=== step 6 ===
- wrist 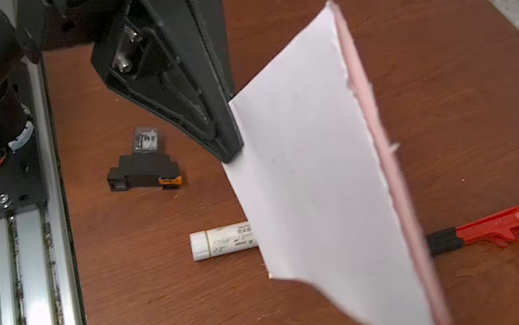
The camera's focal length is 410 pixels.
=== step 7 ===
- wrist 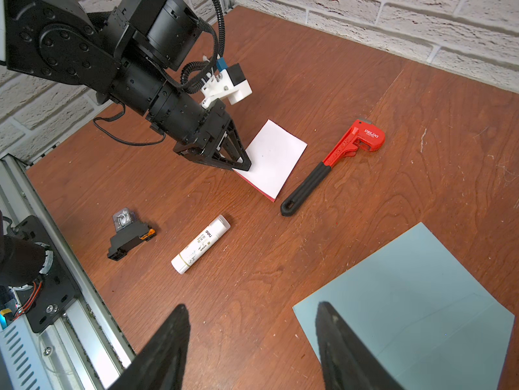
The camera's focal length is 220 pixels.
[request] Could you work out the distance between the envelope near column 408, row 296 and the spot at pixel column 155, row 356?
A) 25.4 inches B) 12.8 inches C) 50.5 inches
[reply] B)
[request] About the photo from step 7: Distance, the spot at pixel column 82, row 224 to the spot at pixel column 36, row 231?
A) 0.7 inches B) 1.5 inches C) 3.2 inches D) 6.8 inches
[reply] C)
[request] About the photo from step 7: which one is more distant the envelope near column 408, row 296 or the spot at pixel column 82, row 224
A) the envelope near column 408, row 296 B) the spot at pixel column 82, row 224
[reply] B)
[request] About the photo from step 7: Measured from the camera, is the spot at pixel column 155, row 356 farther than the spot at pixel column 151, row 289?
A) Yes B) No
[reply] B)
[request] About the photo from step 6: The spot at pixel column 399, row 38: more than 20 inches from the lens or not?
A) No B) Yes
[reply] B)
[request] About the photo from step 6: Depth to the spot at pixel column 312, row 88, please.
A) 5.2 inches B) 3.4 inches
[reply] A)
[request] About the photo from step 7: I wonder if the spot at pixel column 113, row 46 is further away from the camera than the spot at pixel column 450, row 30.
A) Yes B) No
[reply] B)
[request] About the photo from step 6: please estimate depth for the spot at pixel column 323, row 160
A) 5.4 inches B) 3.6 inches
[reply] A)
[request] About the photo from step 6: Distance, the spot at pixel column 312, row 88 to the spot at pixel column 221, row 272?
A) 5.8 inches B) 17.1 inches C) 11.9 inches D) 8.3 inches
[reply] C)
